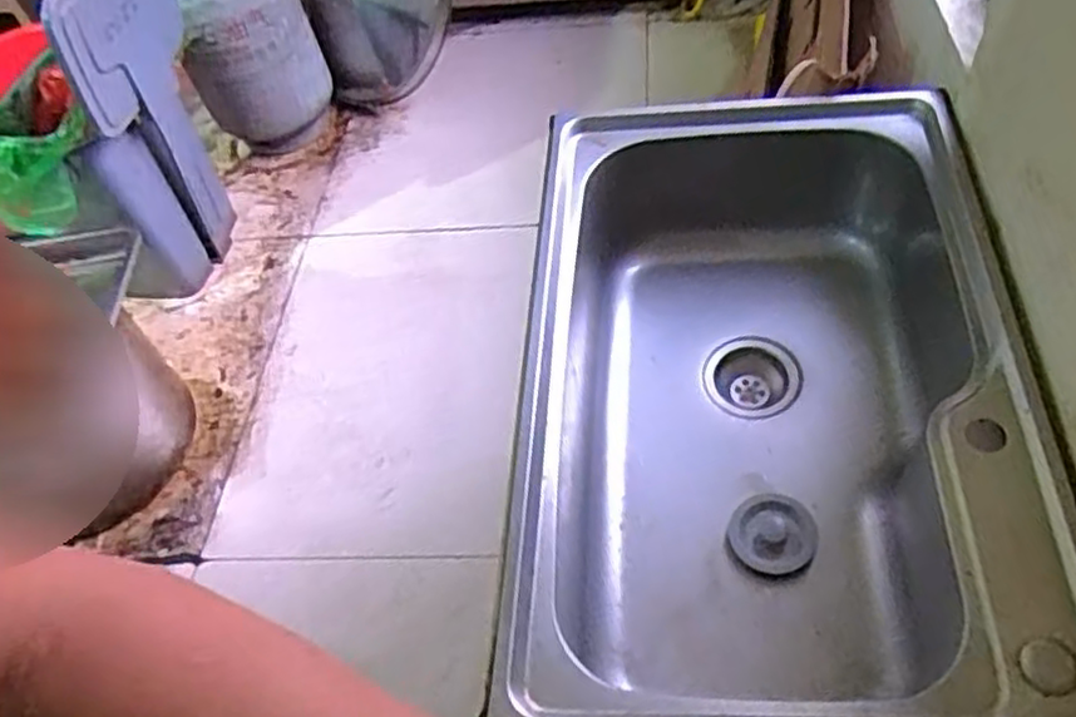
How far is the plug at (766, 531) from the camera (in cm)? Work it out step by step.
Opposite edges: (725, 536), (818, 536)
Real size ≈ 9.2 cm
Size in the image = 818 - 725 = 93 px
Focal length ≈ 860 px
Depth = focal length * real size / size in the image = 860 * 9.2 / 93 = 85.1 cm
